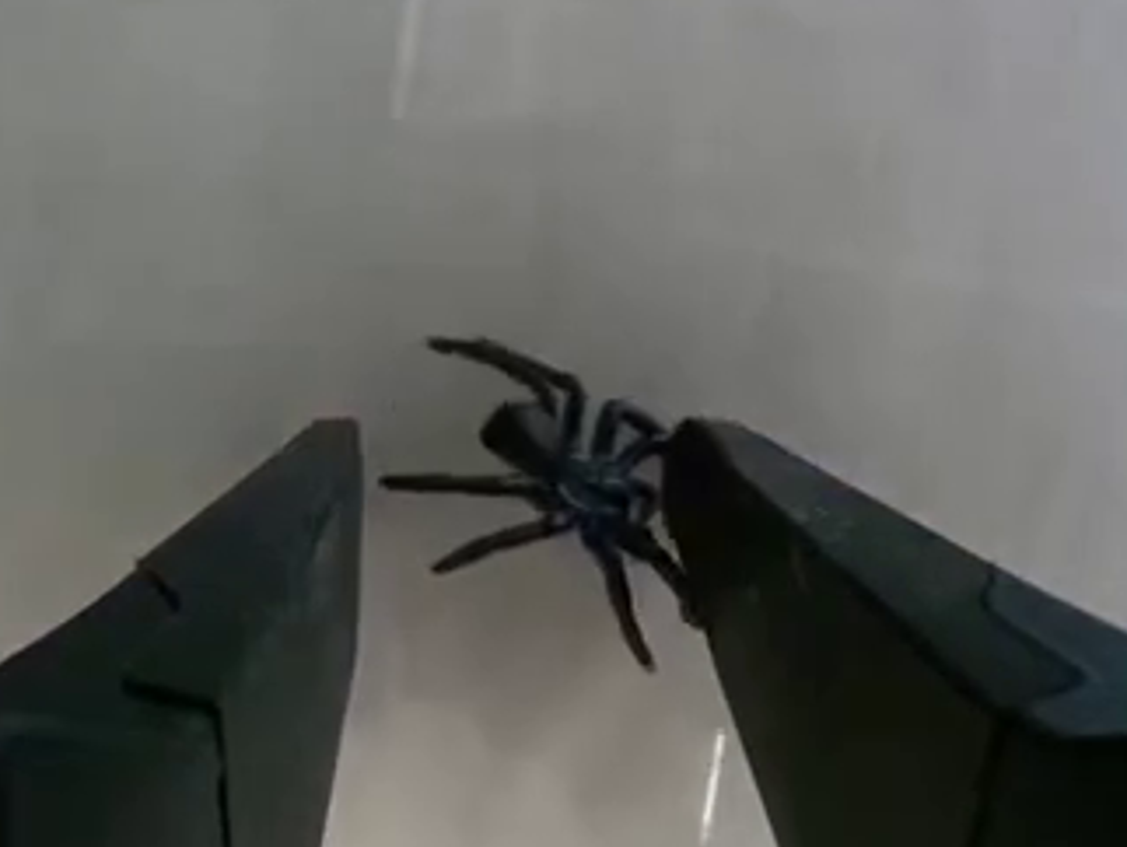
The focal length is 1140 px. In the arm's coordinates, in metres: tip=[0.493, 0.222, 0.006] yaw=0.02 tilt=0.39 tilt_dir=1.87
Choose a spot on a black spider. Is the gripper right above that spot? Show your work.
Black spider: pixel (558, 484)
Spot straight below the gripper: (558, 495)
Gap right in the image ≈ 0.000 m
Gap up in the image ≈ 0.001 m
Image right, in the arm's axes = (cos(yaw), sin(yaw)) = (cos(0.02), sin(0.02)) = (1.000, 0.020)
Image up, in the arm's axes = (-sin(yaw), cos(yaw)) = (-0.020, 1.000)
Move = gap right × image right + gap up × image up = 0.000 × (1.000, 0.020) + 0.001 × (-0.020, 1.000) = (0.000, 0.001) m
New position = tip + move = (0.493, 0.222) + (0.000, 0.001) = (0.493, 0.223) m
Distance to move = √(0.000² + 0.001²) = 0.001 m
Lined up (within 0.02 m)? 0.001 < 0.02, so yes
